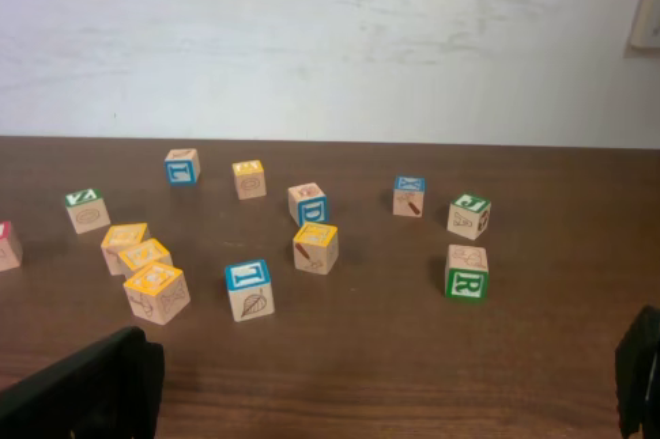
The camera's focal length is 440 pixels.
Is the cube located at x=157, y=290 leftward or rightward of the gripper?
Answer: left
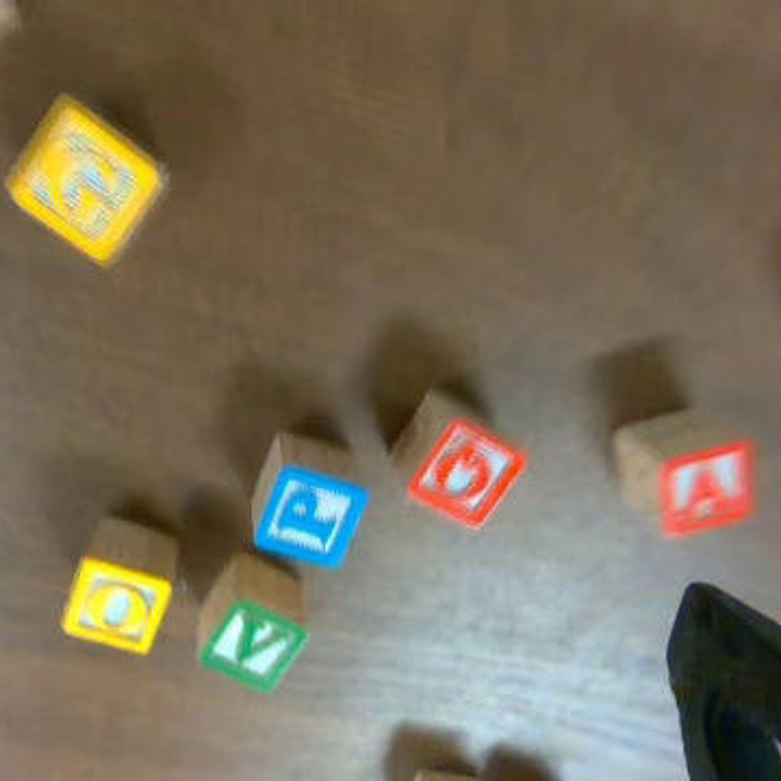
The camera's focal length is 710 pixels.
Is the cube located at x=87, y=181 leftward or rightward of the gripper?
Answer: left
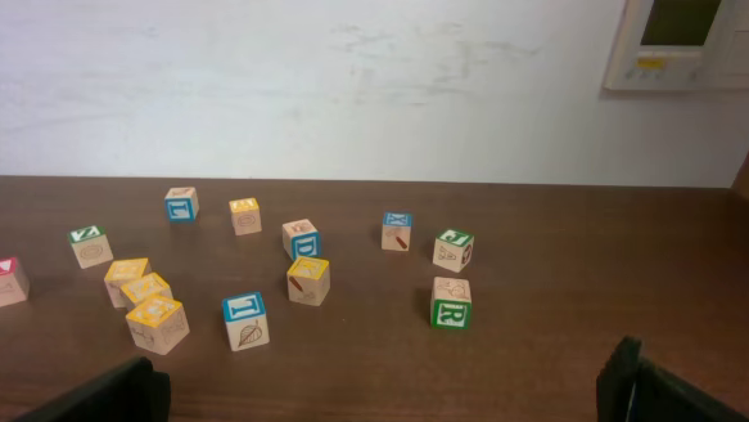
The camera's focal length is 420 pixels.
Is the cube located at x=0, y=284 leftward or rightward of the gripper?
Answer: left
